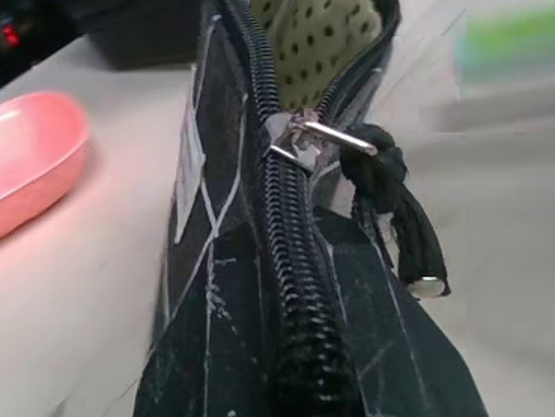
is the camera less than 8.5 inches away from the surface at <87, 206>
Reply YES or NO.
NO
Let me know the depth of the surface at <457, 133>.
10.2 inches
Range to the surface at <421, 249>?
4.0 inches
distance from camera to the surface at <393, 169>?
3.9 inches
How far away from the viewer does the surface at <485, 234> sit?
8.2 inches
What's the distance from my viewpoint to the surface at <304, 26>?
6.1 inches
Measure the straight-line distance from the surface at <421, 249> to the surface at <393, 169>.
0.6 inches
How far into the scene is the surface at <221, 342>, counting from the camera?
2.5 inches
